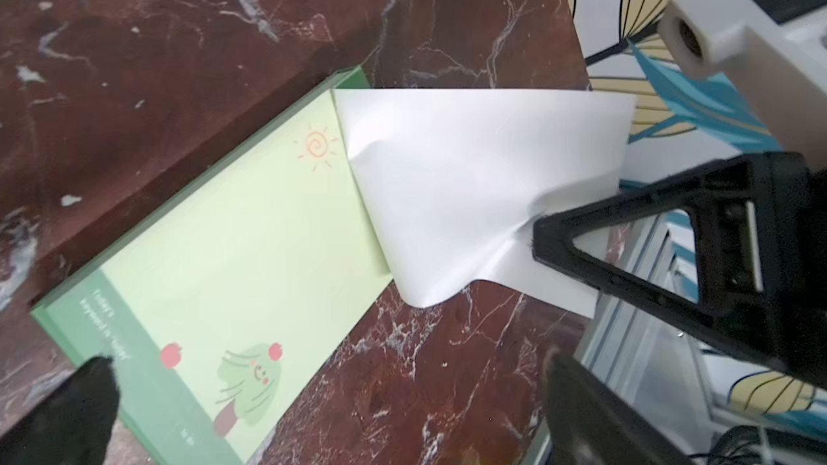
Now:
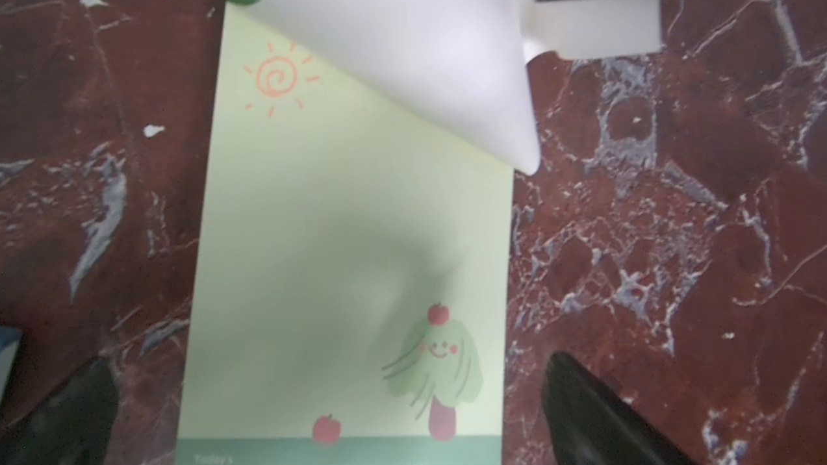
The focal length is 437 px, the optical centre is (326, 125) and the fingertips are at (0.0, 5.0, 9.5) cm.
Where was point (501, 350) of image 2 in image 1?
[300, 388]
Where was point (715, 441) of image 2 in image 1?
[428, 435]
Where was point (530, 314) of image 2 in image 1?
[336, 354]
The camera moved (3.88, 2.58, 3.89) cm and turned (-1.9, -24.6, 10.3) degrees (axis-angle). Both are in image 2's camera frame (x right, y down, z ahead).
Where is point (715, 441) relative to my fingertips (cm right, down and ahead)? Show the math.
Match in image 1: (428, 435)
Lens distortion: small, but non-square pixels can throw off triangulation
Estimated depth ~ 15.8 cm
Right of the camera ~ 14.1 cm
Down from the camera ~ 10.8 cm
From the fingertips = (right, down, depth) - fingertips = (14.1, 10.8, 15.8) - (0.0, 5.0, 9.5) = (14.1, 5.8, 6.3) cm
Between the fingers? no
